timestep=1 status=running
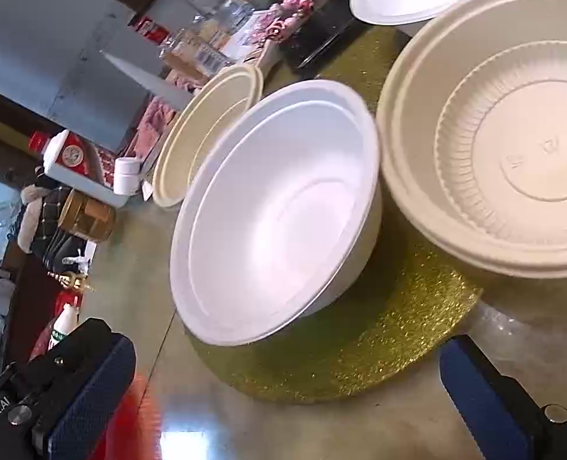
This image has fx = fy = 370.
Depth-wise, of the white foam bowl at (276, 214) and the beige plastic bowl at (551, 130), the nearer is the beige plastic bowl.
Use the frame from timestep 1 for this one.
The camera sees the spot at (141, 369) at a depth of thirty-eight centimetres.
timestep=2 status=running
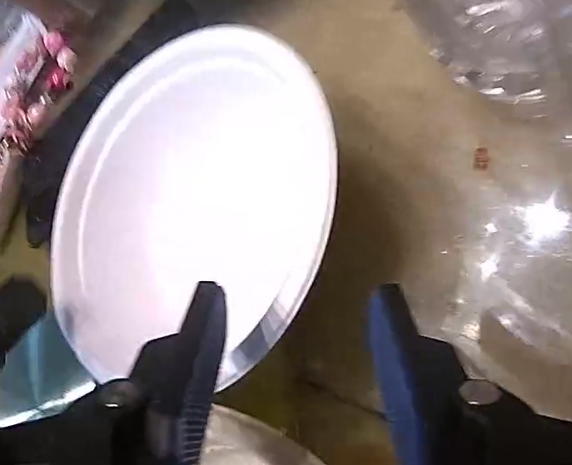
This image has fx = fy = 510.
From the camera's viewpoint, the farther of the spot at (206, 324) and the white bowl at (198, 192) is the white bowl at (198, 192).
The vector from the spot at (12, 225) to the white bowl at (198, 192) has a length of twenty-one centimetres.
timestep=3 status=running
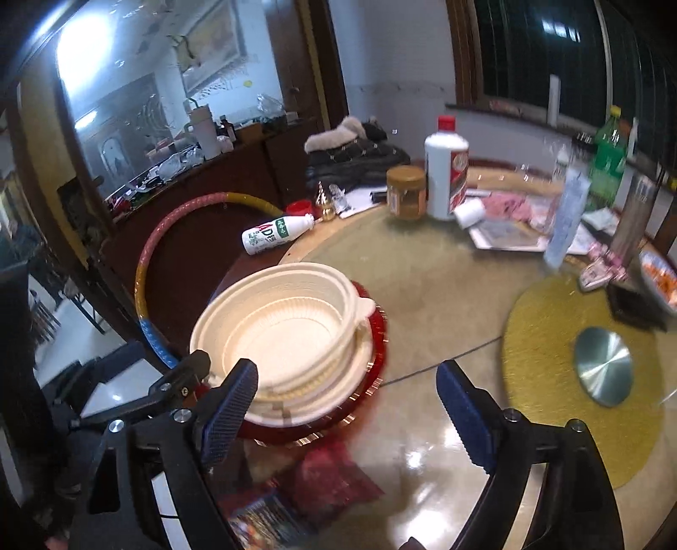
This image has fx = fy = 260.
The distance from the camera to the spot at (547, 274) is thirty-two centimetres.
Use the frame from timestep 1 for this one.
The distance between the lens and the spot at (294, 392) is twenty-one centimetres.
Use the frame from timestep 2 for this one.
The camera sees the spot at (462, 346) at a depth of eighteen centimetres.
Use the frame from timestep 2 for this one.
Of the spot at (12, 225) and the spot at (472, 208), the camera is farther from the spot at (12, 225).
